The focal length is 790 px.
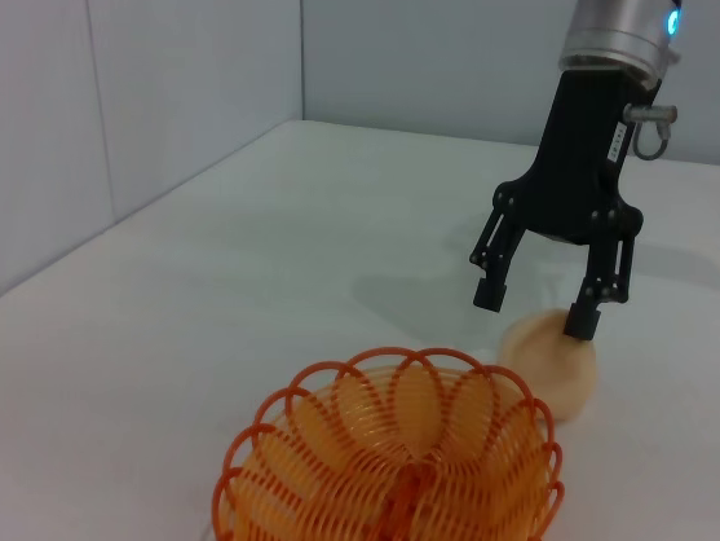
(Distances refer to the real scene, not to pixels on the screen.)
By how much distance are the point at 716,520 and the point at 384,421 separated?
0.161m

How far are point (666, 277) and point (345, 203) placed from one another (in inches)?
10.83

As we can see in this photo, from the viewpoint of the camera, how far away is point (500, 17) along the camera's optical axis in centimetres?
82.8

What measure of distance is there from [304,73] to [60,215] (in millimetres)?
419

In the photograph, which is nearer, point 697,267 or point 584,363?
point 584,363

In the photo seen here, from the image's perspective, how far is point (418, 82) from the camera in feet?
2.893

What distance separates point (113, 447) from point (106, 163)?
0.922 ft

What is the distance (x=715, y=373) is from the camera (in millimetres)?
480

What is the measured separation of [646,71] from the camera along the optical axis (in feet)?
1.303

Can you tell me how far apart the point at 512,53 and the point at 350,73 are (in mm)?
182

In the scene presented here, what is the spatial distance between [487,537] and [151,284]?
1.042 feet

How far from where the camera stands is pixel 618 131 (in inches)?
15.89

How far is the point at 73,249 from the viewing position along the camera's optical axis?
0.595m

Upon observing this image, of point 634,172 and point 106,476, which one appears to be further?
point 634,172

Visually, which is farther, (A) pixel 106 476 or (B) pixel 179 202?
(B) pixel 179 202

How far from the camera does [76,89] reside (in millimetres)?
564

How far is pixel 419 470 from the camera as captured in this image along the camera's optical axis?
1.215ft

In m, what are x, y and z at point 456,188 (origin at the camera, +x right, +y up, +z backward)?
(0.093, 0.079, -0.753)

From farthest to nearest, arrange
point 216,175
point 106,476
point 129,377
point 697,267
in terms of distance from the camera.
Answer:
point 216,175, point 697,267, point 129,377, point 106,476

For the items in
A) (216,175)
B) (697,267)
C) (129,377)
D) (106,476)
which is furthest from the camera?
(216,175)

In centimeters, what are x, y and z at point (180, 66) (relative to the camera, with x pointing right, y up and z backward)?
(-15.3, 17.4, -68.0)

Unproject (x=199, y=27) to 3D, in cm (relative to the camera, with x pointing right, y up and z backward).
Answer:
(-14.0, 21.2, -69.7)

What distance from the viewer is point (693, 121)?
0.828m
